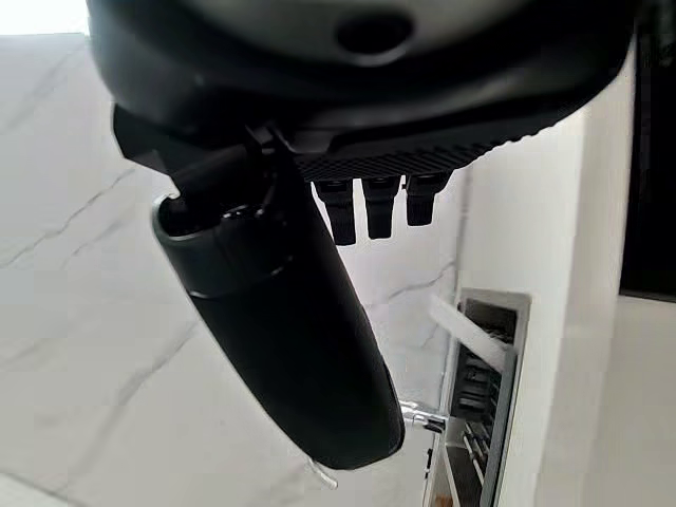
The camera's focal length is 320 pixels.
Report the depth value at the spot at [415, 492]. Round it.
Approx. 73 centimeters.
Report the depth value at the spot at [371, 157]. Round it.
Approx. 7 centimeters.
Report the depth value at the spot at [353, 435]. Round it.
Approx. 9 centimeters.
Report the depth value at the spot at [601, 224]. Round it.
Approx. 27 centimeters.
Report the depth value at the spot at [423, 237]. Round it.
Approx. 77 centimeters.
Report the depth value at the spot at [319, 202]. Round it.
Approx. 30 centimeters.
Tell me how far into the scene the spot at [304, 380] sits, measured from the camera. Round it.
Approx. 7 centimeters.
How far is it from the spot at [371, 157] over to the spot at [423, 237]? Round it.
Approx. 72 centimeters.
